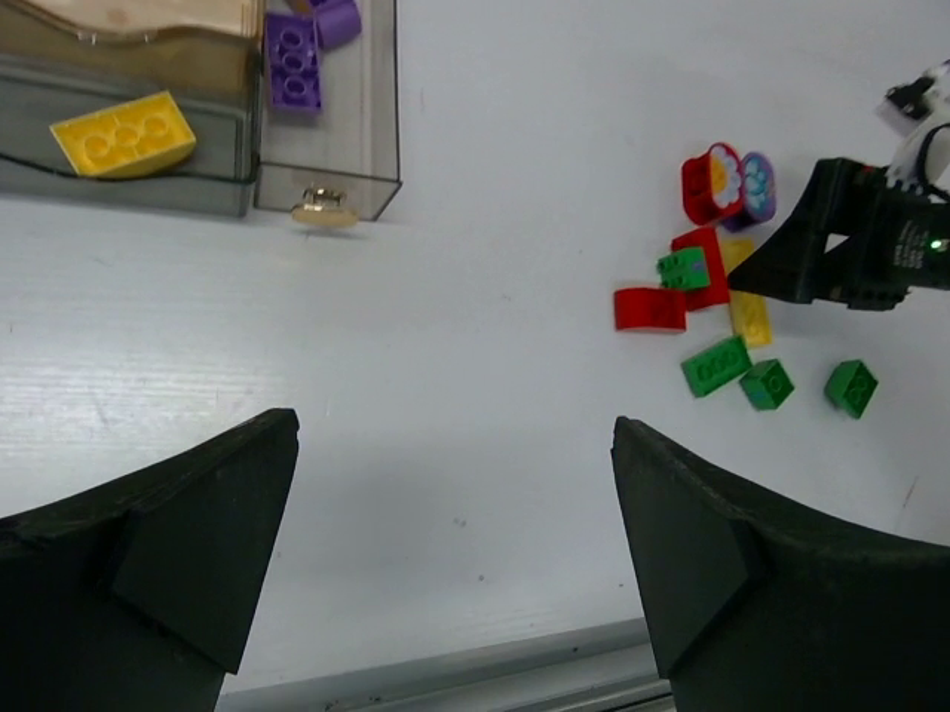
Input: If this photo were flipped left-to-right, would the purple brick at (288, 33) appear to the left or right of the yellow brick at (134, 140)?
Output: Left
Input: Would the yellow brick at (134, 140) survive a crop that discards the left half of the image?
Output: No
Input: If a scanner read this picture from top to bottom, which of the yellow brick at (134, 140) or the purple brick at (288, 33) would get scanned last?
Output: The yellow brick
